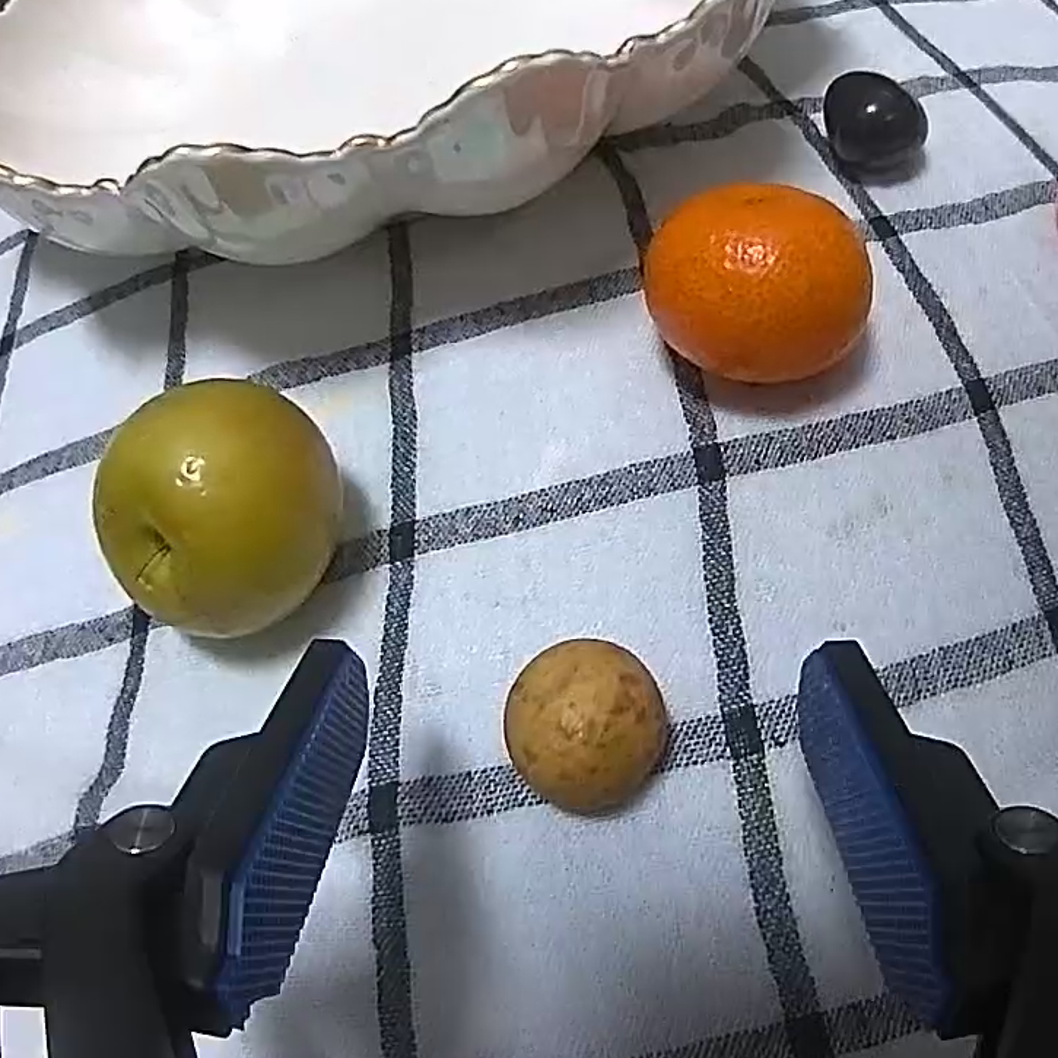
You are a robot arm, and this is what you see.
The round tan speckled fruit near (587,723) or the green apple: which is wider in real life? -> the green apple
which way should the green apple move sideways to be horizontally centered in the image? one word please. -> right
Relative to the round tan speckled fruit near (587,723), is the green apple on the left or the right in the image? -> left
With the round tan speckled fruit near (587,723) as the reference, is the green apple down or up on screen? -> up
